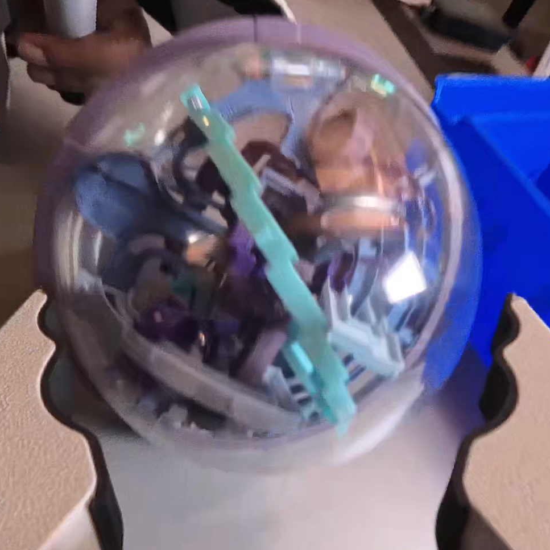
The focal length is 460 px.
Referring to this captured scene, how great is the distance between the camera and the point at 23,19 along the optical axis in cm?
23.4

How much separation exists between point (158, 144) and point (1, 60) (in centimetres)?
6.2

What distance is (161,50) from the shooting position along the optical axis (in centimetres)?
13.9

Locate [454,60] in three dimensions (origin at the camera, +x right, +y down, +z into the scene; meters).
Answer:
(0.217, -0.253, 0.576)

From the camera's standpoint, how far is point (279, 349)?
0.117m

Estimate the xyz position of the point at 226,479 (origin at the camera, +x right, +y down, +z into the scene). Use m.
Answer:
(-0.022, 0.097, 0.207)

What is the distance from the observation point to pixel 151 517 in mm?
189

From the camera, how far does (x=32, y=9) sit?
9.06 inches

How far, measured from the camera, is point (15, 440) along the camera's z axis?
0.076 m

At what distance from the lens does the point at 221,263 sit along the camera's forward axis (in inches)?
4.79

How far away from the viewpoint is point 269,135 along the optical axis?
0.127 metres

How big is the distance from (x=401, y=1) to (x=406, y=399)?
636mm

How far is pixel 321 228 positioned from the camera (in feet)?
0.396

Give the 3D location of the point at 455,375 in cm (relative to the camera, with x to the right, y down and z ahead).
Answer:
(11.6, 6.6, 28.4)
